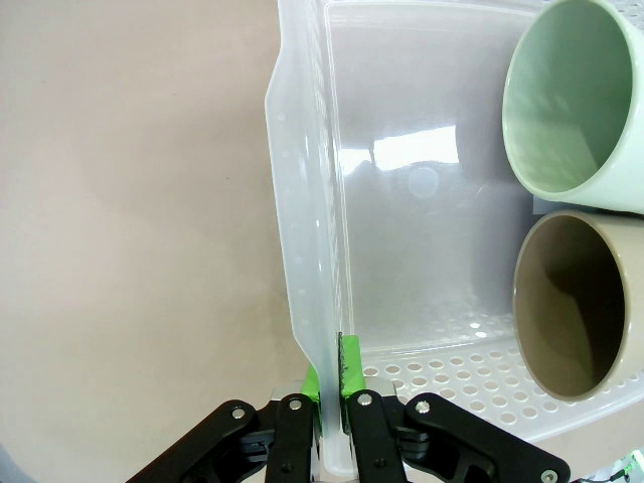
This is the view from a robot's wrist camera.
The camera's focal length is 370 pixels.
(1) Is the point at <418, 209> nearer to the point the photo was taken from than the point at <527, 154>?
Solution: no
(2) Determine whether the point at <444, 219> is located at a distance greater than 30 centimeters from the camera.
Solution: no
(3) How far away from the viewer does the point at <493, 448> sit, in cm? Round it. Reply in plain English.
Solution: Roughly 8 centimeters.
